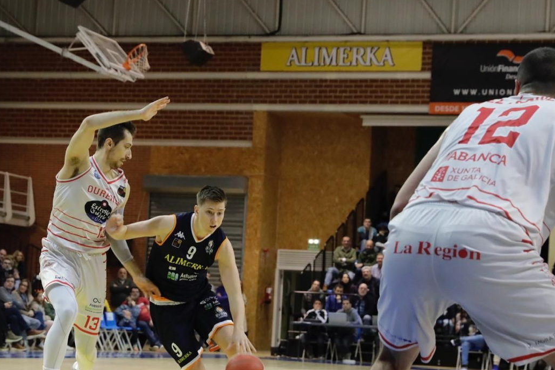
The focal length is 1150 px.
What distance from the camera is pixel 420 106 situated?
90.9ft

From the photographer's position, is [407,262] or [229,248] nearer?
[407,262]

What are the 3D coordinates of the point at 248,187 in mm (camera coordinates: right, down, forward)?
(-738, 61, 28865)

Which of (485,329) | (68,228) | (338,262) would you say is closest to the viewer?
(485,329)

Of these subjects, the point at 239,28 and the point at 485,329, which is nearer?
the point at 485,329

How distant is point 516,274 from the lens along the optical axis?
3749mm

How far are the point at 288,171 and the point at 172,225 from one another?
22.9 m

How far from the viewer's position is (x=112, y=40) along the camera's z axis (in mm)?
25492

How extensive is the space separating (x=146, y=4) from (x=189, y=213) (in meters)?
22.4

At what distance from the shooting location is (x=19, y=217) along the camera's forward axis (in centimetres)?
2938

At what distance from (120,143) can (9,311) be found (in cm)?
1389

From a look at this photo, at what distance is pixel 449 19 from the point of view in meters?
27.5

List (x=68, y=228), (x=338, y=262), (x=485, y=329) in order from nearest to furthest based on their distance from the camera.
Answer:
(x=485, y=329) < (x=68, y=228) < (x=338, y=262)

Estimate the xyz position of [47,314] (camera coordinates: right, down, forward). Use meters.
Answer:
(-4.58, 2.59, 22.58)

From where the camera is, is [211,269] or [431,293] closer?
[431,293]

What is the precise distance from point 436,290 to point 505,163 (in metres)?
0.48

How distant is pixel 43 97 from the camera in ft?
98.5

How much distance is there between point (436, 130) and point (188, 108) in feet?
21.5

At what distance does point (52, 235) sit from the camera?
7407 mm

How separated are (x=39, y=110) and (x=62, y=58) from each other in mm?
1490

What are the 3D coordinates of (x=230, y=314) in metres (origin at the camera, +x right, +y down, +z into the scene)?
(-0.34, 0.95, 8.33)

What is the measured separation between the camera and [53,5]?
97.6 feet

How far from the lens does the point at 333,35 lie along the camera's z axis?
2821 centimetres
